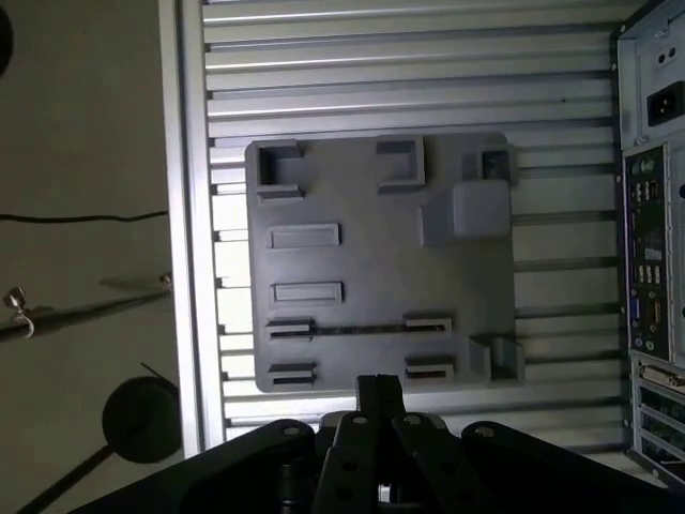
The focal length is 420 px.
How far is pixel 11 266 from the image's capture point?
1173 mm

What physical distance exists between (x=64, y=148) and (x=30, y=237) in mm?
266

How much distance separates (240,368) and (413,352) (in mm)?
146

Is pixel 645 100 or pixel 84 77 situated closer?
pixel 645 100

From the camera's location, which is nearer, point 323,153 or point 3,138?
point 323,153

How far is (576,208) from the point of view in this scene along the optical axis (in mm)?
354

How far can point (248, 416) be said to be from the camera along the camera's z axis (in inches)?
14.11

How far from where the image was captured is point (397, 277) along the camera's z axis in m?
0.348

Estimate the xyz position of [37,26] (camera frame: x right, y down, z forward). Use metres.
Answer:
(-0.839, -0.647, 1.153)

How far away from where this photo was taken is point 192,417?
35.7 cm

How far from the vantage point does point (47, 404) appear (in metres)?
1.172

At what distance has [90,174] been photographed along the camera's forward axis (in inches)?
45.69

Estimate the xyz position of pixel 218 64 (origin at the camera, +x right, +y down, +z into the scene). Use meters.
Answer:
(-0.105, -0.166, 0.355)

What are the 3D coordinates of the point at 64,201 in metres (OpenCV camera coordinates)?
(-0.774, -0.166, 1.165)

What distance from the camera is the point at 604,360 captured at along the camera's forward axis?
356 millimetres

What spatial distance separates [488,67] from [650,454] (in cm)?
33.7

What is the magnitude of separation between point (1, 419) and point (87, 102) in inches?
36.06

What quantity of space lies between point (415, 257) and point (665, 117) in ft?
0.697

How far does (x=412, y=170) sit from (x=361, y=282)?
98 millimetres

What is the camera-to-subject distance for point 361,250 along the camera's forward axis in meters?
0.347

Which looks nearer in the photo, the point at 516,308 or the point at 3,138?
the point at 516,308
